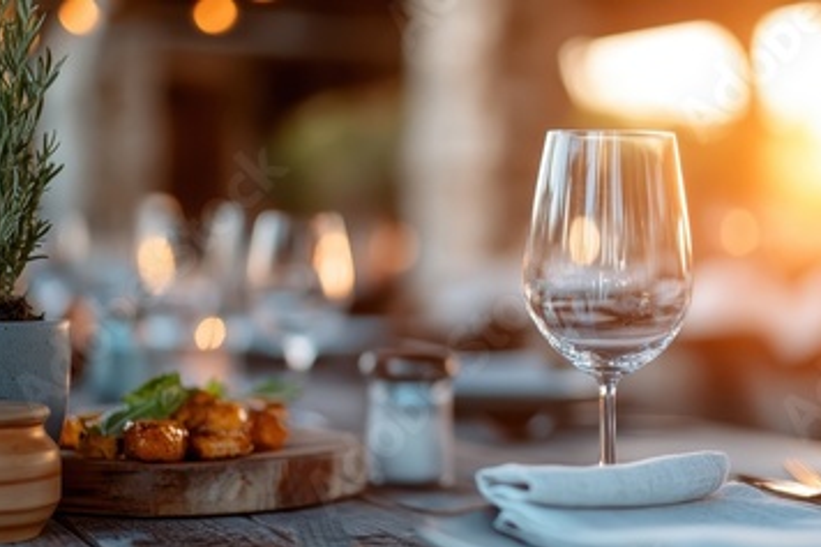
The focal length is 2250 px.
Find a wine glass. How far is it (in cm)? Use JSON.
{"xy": [609, 255], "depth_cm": 108.9}
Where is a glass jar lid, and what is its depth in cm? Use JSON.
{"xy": [409, 363], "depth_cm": 135.5}
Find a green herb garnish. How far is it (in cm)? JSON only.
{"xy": [148, 402], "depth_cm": 120.6}
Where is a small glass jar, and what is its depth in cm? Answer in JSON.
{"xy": [409, 416], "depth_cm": 134.7}
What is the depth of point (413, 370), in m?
1.356
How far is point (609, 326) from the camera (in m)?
1.095
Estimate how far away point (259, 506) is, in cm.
118.7
